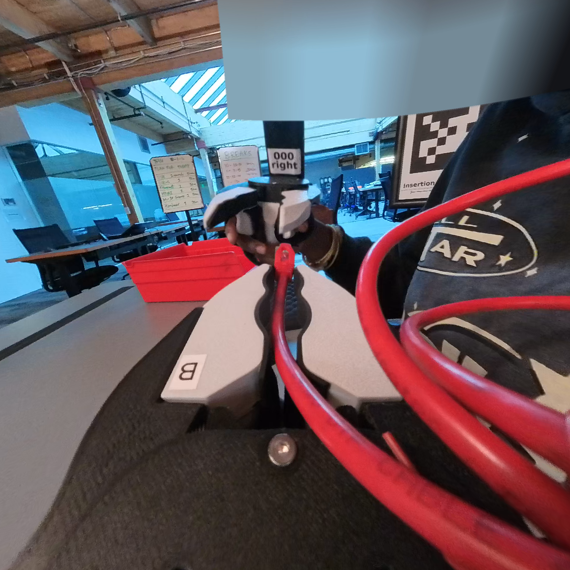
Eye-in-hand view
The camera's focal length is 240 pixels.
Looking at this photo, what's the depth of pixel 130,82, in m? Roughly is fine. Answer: Approximately 3.66 m.
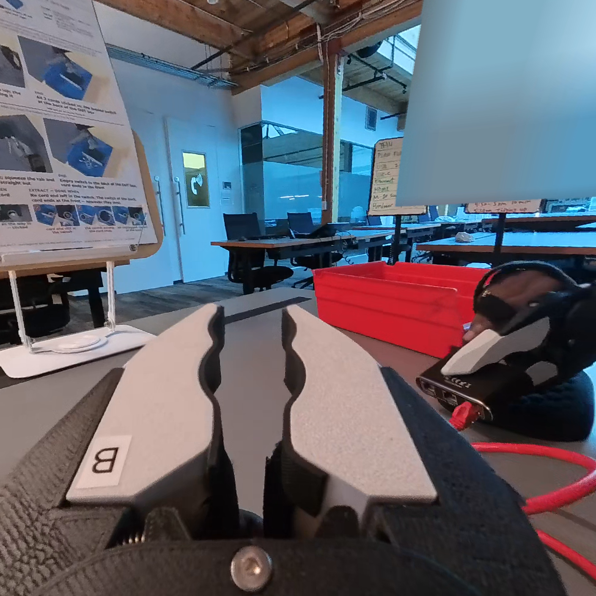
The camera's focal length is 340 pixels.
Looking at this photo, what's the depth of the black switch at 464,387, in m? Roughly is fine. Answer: Approximately 0.32 m.
